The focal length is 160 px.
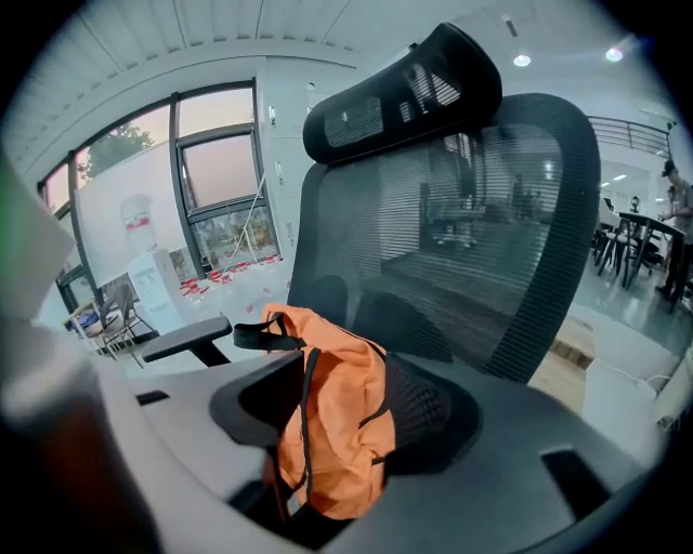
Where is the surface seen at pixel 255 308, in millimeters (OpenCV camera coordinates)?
(-764, 298, 1274)

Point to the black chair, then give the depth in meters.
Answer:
(487, 249), 0.149 meters

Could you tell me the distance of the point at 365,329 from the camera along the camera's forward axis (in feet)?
0.844

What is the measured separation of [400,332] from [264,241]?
2.025 metres

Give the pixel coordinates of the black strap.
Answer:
(260, 334)

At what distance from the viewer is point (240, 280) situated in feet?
3.909

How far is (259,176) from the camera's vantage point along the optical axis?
1.599 m

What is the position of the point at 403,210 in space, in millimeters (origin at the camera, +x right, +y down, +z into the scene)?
(85, -93, 225)

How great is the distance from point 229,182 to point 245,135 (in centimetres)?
56.6

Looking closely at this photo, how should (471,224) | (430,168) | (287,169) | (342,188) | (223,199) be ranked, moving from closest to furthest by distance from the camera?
1. (471,224)
2. (430,168)
3. (342,188)
4. (287,169)
5. (223,199)

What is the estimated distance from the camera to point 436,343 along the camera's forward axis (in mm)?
181

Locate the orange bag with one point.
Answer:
[329,432]

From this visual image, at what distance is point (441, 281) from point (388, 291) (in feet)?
0.259

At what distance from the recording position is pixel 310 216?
394mm

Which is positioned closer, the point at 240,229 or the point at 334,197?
the point at 334,197

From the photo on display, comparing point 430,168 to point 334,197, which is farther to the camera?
point 334,197

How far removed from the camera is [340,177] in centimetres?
31.7

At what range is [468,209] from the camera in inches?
6.27

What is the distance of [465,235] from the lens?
0.547 ft

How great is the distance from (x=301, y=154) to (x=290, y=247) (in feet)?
2.352
